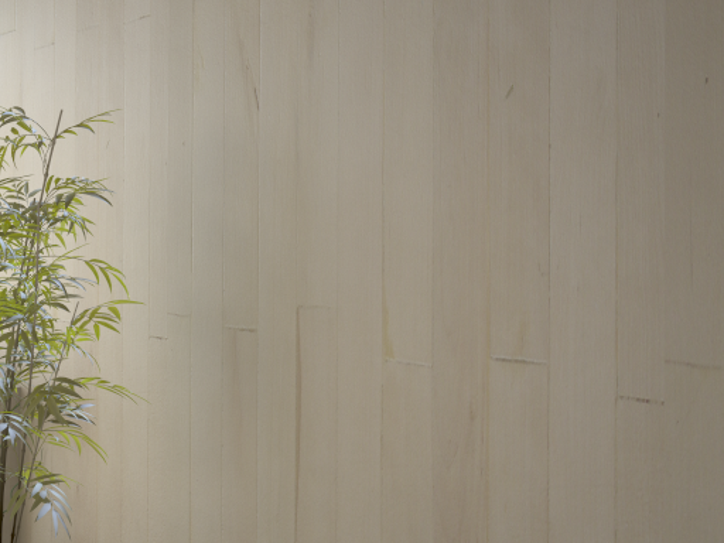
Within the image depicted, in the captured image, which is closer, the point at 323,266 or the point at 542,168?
the point at 542,168

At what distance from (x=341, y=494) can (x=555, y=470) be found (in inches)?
29.5

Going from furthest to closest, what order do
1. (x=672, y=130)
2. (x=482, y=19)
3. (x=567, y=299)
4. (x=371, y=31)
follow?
(x=371, y=31)
(x=482, y=19)
(x=567, y=299)
(x=672, y=130)

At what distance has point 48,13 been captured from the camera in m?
4.62

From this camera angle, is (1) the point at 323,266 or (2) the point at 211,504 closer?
(1) the point at 323,266

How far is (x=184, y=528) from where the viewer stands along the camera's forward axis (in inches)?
152

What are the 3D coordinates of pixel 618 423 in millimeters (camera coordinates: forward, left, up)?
(2551, -511, -303)

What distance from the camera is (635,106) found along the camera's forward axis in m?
2.51

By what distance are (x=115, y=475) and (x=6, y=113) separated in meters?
1.39

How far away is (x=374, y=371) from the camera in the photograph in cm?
315

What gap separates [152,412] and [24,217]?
822 mm

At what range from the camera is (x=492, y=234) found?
9.24ft

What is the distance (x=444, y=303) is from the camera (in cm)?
294

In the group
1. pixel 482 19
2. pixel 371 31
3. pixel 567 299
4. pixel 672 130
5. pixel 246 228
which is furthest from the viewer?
pixel 246 228

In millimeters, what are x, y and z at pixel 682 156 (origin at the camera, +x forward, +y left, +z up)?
(2423, -609, 221)

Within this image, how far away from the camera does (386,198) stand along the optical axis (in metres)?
3.10

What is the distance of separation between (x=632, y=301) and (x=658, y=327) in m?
0.08

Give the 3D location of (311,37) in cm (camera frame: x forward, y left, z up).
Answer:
(334, 13, 63)

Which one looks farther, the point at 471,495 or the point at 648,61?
the point at 471,495

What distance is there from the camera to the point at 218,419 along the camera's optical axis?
371 cm

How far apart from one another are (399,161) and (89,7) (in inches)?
70.7

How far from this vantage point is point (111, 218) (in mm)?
4238

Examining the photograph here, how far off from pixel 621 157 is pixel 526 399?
1.87ft
